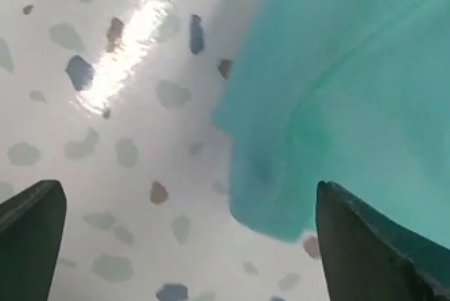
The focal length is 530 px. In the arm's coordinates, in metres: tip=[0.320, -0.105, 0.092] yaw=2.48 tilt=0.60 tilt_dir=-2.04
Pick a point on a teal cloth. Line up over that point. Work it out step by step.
Teal cloth: at (431, 60)
Spot straight below the gripper: (221, 115)
Offset right in the image: about 0.087 m
Offset up in the image: about 0.026 m
Image right, in the arm's axes = (cos(yaw), sin(yaw)) = (cos(2.48), sin(2.48)) = (-0.789, 0.614)
Image up, in the arm's axes = (-sin(yaw), cos(yaw)) = (-0.614, -0.789)
Move = offset right * image right + offset up * image up = 0.087 * (-0.789, 0.614) + 0.026 * (-0.614, -0.789) = (-0.085, 0.033) m
Goal = tip + move = (0.320, -0.105) + (-0.085, 0.033) = (0.235, -0.072) m
Length of the move = sqrt((-0.085)^2 + 0.033^2) = 0.091 m
Lined up to begin with (within 0.02 m)? 0.091 >= 0.02, so no
